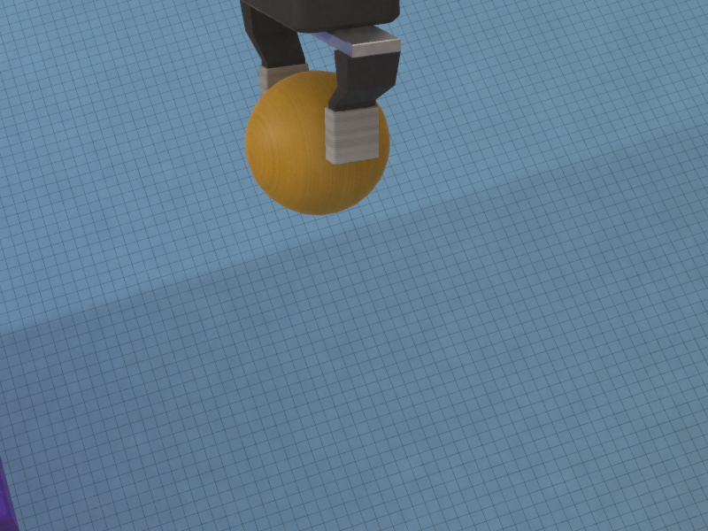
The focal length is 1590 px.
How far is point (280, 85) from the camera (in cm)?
74.8
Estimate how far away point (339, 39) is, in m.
0.69
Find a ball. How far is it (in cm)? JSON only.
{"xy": [301, 149], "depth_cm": 72.9}
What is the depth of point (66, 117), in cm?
180.7
